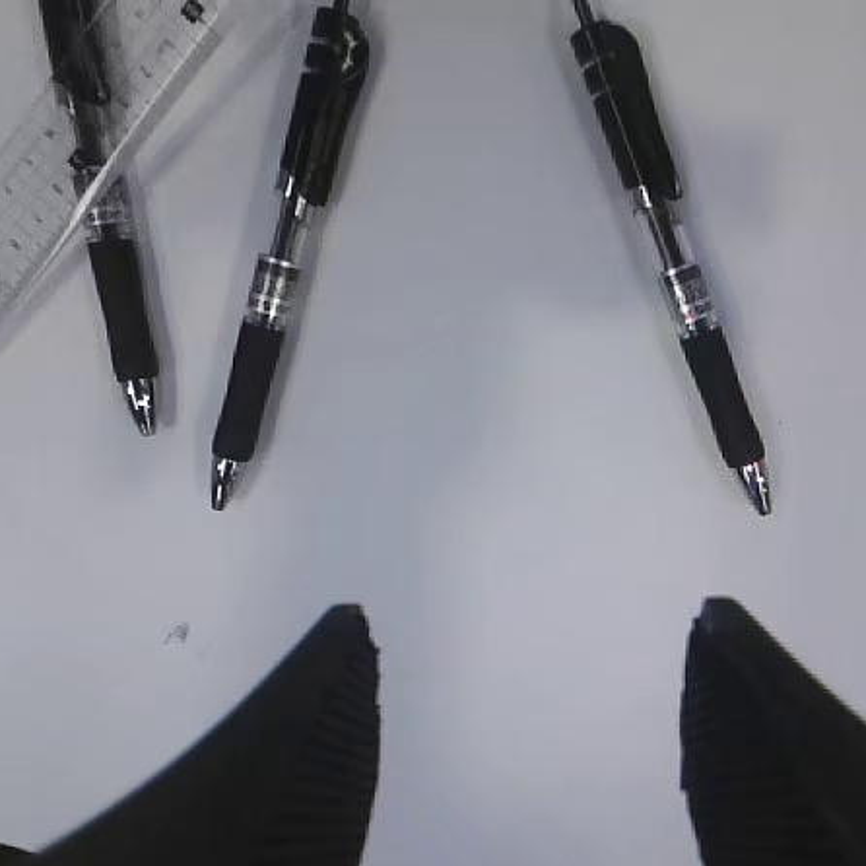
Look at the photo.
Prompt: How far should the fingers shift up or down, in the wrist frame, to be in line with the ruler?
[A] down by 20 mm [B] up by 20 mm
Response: [B] up by 20 mm

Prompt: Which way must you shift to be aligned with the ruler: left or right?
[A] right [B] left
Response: [B] left

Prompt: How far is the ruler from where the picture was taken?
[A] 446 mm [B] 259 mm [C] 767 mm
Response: [B] 259 mm

